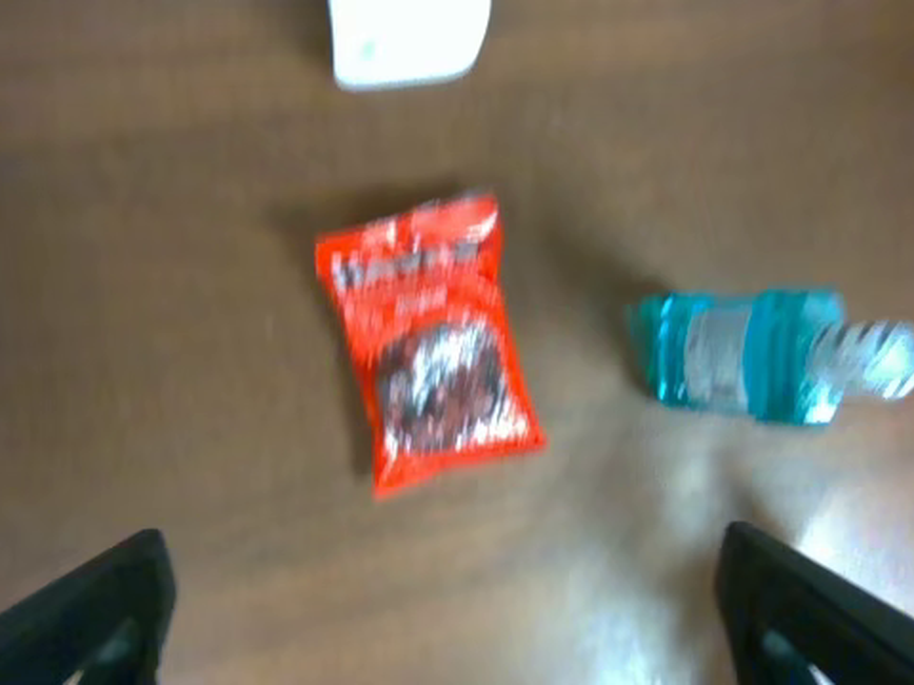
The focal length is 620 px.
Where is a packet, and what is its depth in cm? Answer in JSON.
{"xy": [406, 269], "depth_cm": 36.0}
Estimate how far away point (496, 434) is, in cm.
37.9
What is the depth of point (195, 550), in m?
0.369
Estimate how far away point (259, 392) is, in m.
0.378
